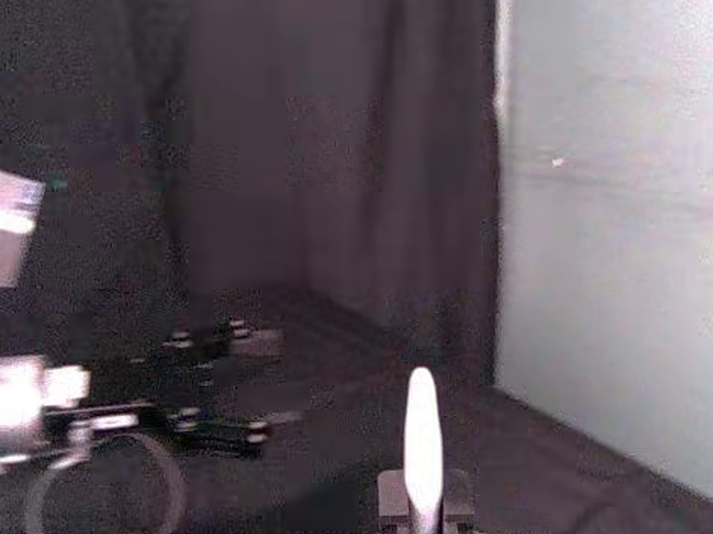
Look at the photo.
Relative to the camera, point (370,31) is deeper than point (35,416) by 0.47 m.
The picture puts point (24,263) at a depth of 0.75 m.
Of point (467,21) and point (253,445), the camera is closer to point (253,445).
